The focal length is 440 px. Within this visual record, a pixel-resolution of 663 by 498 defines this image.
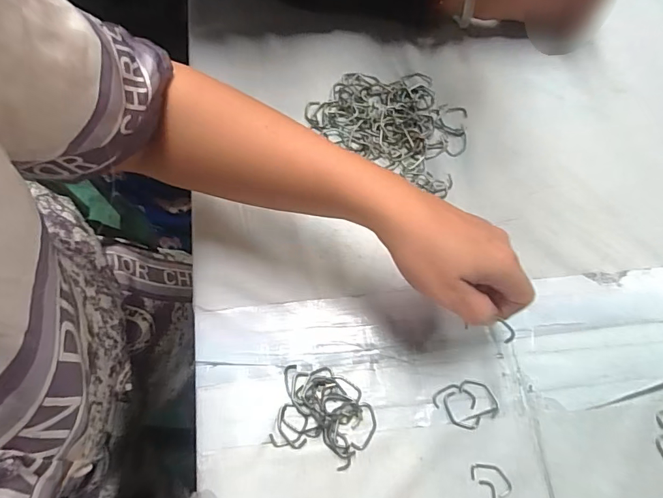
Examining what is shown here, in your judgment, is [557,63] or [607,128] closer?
[607,128]

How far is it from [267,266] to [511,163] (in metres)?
0.257

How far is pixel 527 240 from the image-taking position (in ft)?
1.324

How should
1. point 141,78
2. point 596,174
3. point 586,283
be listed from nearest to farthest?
point 141,78 < point 586,283 < point 596,174

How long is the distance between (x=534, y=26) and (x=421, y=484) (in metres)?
0.473

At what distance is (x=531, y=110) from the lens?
1.493 feet

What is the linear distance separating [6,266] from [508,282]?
10.48 inches

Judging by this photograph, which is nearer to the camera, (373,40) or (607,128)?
(607,128)

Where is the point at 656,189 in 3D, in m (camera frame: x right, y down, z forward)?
(0.313, -0.057, 0.422)

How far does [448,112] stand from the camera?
45.7 cm

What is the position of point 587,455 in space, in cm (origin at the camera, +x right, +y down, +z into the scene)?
(19.5, 15.7, 33.4)

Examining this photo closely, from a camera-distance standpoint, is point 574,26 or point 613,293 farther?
point 574,26

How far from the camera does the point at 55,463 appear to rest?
0.815 ft

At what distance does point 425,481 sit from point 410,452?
0.074 ft

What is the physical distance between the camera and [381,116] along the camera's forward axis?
450mm

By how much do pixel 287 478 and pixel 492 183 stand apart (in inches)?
12.42

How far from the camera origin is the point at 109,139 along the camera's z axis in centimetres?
25.9

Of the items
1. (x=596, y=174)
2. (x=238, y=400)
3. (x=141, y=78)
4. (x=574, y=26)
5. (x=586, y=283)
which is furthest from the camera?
(x=574, y=26)

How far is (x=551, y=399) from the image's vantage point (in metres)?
0.350

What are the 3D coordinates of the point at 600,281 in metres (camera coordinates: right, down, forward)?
(0.237, 0.029, 0.388)

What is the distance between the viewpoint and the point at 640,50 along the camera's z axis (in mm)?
488

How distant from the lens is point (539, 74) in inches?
18.93

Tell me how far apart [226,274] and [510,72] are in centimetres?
37.2
